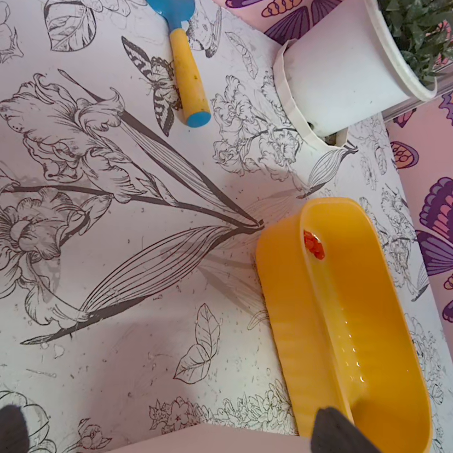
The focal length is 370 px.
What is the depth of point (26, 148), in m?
0.260
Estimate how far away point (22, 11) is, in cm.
29.0
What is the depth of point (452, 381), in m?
0.613
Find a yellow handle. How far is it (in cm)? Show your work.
Location: (188, 78)
Endpoints: (182, 29), (198, 126)
Size in pixels = √((198 − 182)² + (126 − 29)²) = 98 px
Real size ≈ 10.4 cm
Depth = focal length × real size ÷ size in pixels = 370 × 10.4 ÷ 98 = 39.3 cm
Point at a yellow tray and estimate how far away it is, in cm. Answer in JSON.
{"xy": [323, 347], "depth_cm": 31.0}
